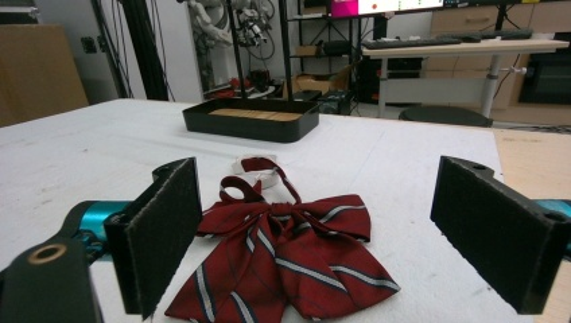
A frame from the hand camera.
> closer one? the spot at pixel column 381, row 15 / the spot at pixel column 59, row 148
the spot at pixel column 59, row 148
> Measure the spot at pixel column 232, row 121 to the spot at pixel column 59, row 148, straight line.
26.6 cm
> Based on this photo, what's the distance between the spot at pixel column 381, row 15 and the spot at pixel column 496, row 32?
58.4 cm
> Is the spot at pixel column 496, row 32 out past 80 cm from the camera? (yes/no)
yes
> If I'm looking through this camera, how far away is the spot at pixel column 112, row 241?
6.1 cm
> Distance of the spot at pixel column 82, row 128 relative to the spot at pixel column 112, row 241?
56.7 cm
